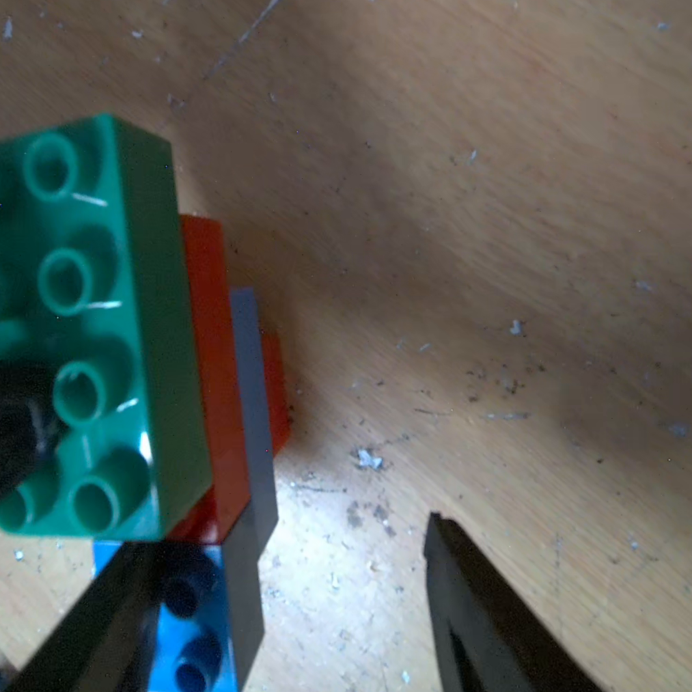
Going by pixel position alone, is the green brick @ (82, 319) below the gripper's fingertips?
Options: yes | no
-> no
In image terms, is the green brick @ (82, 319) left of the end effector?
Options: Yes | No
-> Yes
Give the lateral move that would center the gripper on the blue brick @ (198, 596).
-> Left 1.6 cm
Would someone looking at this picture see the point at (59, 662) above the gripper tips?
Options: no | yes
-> no
